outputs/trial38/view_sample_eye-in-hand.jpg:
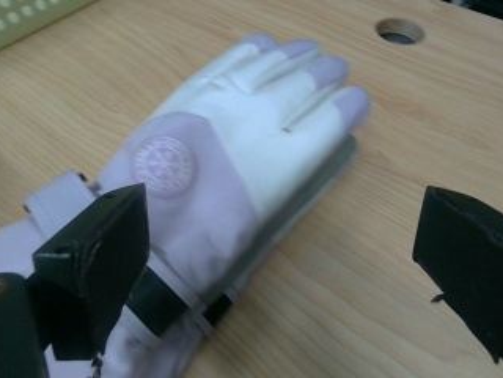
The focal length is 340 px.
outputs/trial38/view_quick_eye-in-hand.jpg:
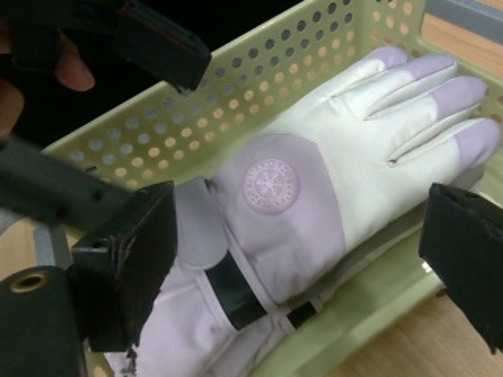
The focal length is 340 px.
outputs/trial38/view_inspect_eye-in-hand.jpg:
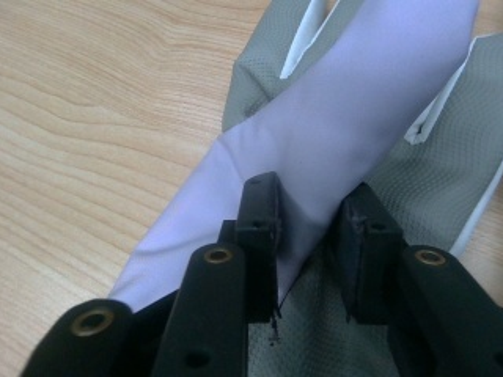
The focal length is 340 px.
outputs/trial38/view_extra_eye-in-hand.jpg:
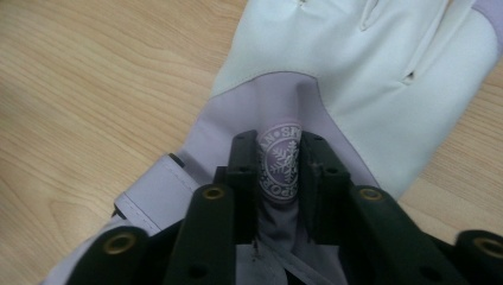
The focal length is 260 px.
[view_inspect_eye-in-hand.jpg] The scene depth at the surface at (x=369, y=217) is 7.5 cm.
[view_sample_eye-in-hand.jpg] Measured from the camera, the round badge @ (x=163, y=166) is 17.2 cm away.
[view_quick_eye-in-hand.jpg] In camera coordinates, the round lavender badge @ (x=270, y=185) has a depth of 17.9 cm.
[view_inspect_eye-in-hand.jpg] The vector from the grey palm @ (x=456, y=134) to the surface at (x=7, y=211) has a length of 19.5 cm.
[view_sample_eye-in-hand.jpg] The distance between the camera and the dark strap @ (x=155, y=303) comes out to 14.1 cm.
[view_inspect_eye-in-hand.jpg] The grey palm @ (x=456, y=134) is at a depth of 11.5 cm.
